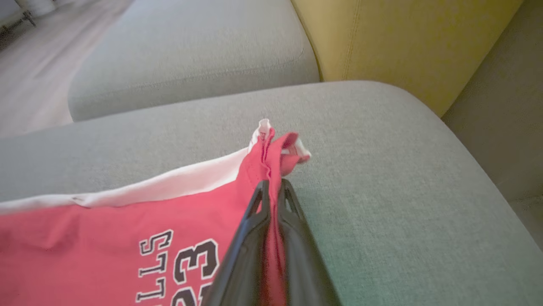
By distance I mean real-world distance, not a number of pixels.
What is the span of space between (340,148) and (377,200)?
2.80 inches

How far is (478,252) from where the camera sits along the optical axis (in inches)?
6.39

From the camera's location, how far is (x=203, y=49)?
412mm

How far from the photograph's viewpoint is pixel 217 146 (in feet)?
0.831

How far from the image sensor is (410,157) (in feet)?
0.734

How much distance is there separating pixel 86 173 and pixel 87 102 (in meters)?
0.227

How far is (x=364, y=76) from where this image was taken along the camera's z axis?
39.3 cm

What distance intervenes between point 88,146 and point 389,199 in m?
0.379

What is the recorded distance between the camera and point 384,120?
10.44 inches

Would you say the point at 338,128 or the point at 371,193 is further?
the point at 338,128

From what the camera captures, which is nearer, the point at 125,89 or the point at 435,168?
the point at 435,168

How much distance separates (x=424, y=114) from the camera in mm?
278

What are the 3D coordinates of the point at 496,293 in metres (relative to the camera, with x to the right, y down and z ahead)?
(0.166, 0.091, 0.144)

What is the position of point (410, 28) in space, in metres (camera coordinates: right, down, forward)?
(0.216, -0.221, 0.316)

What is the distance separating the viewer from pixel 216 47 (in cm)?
41.6

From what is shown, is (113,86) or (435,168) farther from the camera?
(113,86)

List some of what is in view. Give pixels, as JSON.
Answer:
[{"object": "red fabric shorts", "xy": [106, 212]}]

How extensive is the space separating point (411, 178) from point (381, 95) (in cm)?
15.8
